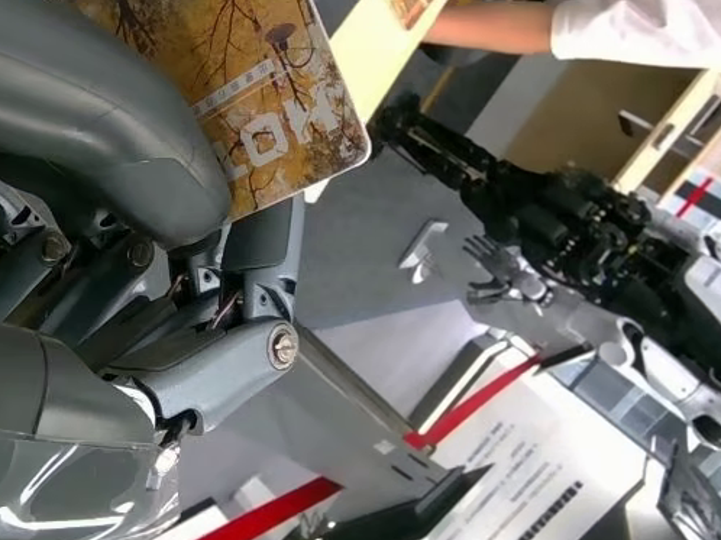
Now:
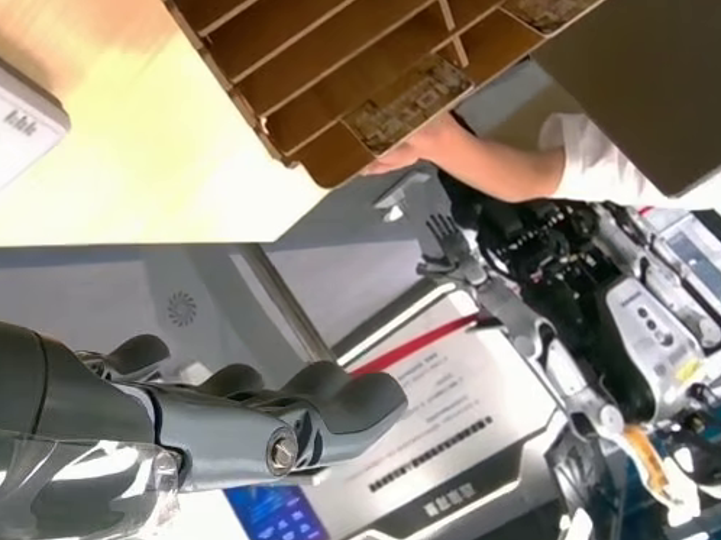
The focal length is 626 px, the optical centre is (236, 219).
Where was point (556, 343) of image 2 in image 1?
[648, 342]
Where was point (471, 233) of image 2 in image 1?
[514, 249]
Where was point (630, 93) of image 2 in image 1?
out of view
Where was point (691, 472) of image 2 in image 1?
out of view
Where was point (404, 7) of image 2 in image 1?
out of view
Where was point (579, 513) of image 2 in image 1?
out of view
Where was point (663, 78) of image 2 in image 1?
out of view
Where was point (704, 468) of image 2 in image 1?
out of view
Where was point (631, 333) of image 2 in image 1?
out of view
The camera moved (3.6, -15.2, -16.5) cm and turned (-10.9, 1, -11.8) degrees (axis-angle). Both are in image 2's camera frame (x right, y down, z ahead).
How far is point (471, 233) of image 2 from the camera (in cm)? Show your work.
Match in image 1: (514, 249)
Lens distortion: small
With the camera's turn undone = (514, 249) rotated by (10.9, -1, 11.8) degrees = (501, 185)
Parallax in y = 185 - 233 = -48 px
Pixels from centre = 185 - 219 = -34 px
Depth = (focal length * move down - pixels from centre * move ahead) / parallax = (626 * (-15.2) - (-34) * (-16.5)) / (-48) = (-9515.2 - 561) / (-48) = -10076.2 / (-48) = 209.9 cm
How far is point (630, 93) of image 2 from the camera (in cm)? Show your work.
Match in image 1: out of view, so can't triangulate
Depth ≈ 34.1 cm
